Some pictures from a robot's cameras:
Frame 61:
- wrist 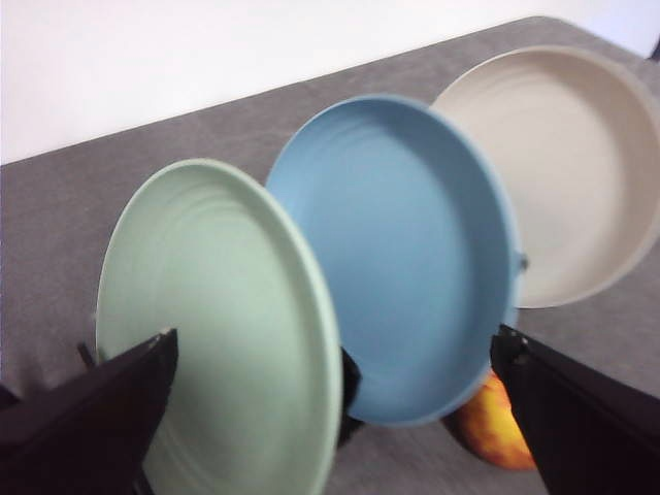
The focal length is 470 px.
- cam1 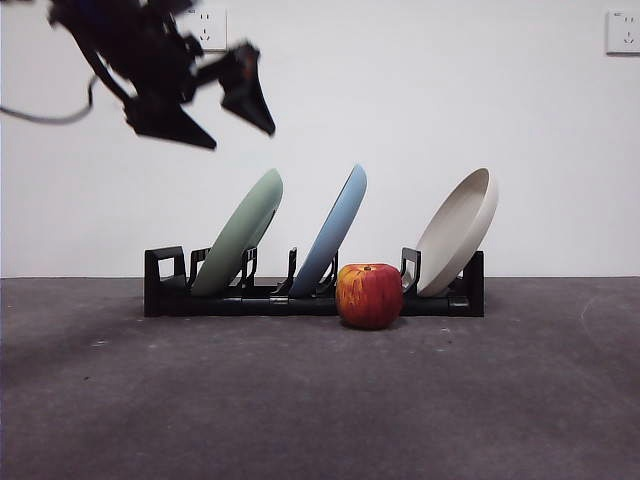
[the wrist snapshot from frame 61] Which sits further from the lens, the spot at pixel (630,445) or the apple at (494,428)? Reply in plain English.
I think the apple at (494,428).
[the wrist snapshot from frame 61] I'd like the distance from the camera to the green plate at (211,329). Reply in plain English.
25.4 cm, roughly.
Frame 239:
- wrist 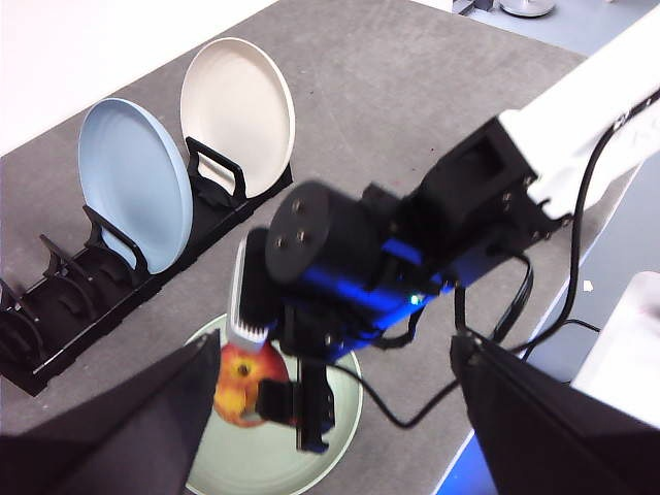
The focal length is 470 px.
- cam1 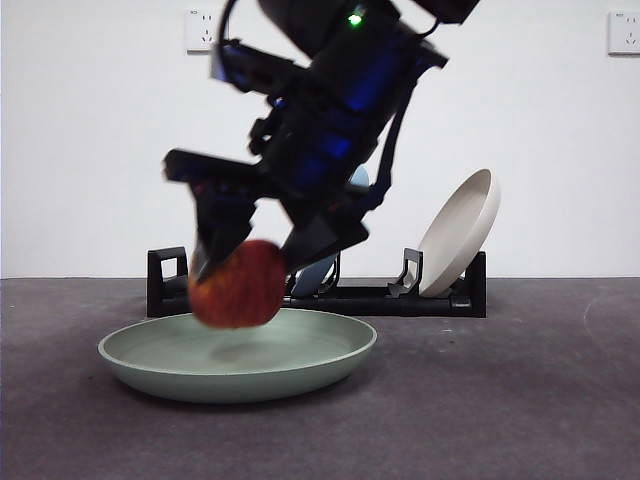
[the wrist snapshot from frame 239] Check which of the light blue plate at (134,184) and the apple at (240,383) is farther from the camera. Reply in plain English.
It would be the light blue plate.
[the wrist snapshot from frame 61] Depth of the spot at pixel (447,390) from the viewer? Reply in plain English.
That's 26.6 cm.
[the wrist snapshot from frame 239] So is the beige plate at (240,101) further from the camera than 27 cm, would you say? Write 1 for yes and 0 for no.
1
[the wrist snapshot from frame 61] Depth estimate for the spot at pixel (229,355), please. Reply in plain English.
Looks like 24.5 cm.
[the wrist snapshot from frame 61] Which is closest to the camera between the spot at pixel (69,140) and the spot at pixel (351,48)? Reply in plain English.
The spot at pixel (69,140) sits closer.
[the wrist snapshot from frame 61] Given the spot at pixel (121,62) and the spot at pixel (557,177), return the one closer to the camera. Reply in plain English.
The spot at pixel (557,177) is in front.
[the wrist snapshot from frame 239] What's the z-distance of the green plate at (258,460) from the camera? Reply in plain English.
Looks like 43.9 cm.
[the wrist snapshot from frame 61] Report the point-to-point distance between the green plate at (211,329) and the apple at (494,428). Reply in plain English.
I'd say 18.0 cm.
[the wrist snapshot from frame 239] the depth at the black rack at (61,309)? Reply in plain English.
It's about 55.1 cm away.
